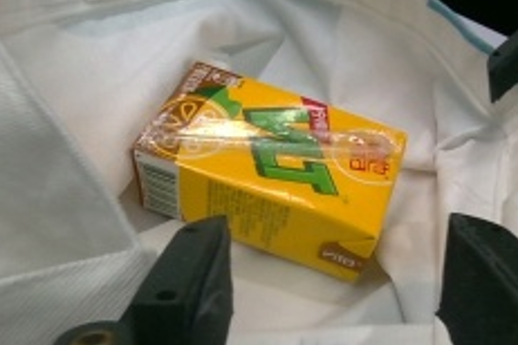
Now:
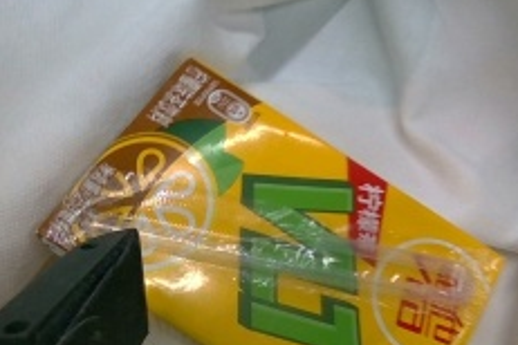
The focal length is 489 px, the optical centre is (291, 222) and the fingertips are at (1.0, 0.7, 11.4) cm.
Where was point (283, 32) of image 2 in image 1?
[245, 66]
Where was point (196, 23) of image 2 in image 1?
[197, 45]
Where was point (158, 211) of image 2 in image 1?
[198, 130]
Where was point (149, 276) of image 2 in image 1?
[201, 160]
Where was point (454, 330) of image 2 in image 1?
[385, 167]
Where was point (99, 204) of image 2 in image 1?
[165, 129]
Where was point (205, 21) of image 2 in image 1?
[201, 46]
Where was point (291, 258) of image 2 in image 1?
[280, 144]
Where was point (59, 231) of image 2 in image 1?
[144, 145]
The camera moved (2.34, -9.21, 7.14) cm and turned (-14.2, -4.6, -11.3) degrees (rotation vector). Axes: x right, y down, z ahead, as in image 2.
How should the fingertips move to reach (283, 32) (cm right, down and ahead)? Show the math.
Same point in image 1: (245, 66)
Lens distortion: small
Without the rotation = (245, 66) rotated by (14.2, 4.6, 11.3) degrees = (329, -84)
Parallax in y = -84 - 32 = -116 px
Pixels from centre = -84 - 222 = -306 px
Depth = (focal length * move down - pixels from centre * move ahead) / parallax = (489 * (-9.21) - (-306) * 7.14) / (-116) = (-4503.69 - (-2184.84)) / (-116) = -2318.85 / (-116) = 20.0 cm
Right of the camera = (x - centre x) * depth / focal length = (283 - 291) * 20.0 / 489 = -0.3 cm
Down from the camera = (y - centre y) * depth / focal length = (32 - 222) * 20.0 / 489 = -7.8 cm
Offset = (right, down, depth) - fingertips = (-0.3, -7.8, 20.0) - (1.0, 0.7, 11.4) = (-1.3, -8.5, 8.6) cm
If I closed now, would that point be between the fingertips? no
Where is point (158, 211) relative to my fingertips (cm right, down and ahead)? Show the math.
Same point in image 1: (198, 130)
Lens distortion: small
Without the rotation = (198, 130) rotated by (14.2, 4.6, 11.3) degrees = (266, -16)
Parallax in y = -16 - 211 = -227 px
Pixels from centre = -16 - 222 = -238 px
Depth = (focal length * move down - pixels from centre * move ahead) / parallax = (489 * (-9.21) - (-238) * 7.14) / (-227) = (-4503.69 - (-1699.32)) / (-227) = -2804.37 / (-227) = 12.4 cm
Right of the camera = (x - centre x) * depth / focal length = (158 - 291) * 12.4 / 489 = -3.4 cm
Down from the camera = (y - centre y) * depth / focal length = (211 - 222) * 12.4 / 489 = -0.3 cm
Offset = (right, down, depth) - fingertips = (-3.4, -0.3, 12.4) - (1.0, 0.7, 11.4) = (-4.4, -1.0, 1.0) cm
If I closed now, would that point be between the fingertips? maybe
